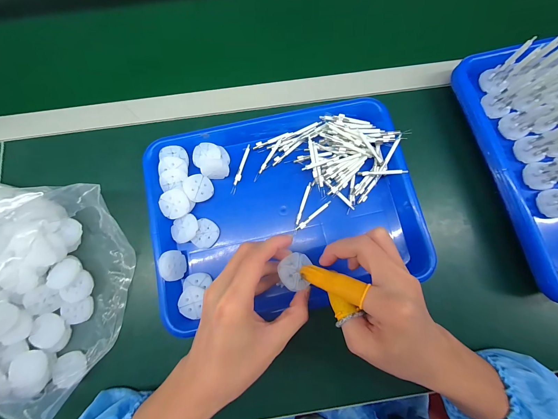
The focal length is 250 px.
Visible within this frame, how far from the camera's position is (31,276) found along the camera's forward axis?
0.961 ft

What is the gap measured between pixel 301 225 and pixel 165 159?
194 millimetres

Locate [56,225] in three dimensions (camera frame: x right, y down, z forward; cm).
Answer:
(-27.6, 1.9, 30.9)

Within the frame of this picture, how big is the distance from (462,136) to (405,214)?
0.15 metres

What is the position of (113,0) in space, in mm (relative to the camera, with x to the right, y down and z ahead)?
(-703, -892, 1046)

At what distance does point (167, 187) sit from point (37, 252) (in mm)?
163

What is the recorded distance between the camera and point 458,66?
13.00 inches

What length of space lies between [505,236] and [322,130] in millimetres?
278

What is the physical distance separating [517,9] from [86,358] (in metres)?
1.17

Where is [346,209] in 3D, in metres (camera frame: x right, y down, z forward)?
(0.089, 0.000, 0.323)

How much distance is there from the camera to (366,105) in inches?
13.00

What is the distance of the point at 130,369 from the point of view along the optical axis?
325 millimetres

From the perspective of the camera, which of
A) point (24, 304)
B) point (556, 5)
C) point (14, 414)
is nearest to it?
point (14, 414)

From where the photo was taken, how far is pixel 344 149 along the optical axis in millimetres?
327

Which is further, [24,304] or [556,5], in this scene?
[556,5]

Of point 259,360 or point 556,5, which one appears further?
point 556,5

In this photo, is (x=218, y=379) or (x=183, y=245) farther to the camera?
(x=183, y=245)

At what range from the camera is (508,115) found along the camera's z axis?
326mm

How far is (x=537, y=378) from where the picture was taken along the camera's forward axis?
23.7 cm

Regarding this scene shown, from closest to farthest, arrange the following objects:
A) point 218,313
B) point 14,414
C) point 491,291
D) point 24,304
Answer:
point 218,313
point 14,414
point 24,304
point 491,291

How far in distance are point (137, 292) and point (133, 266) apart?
3.4cm

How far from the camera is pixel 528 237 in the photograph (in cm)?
29.0

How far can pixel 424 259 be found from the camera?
0.980 ft
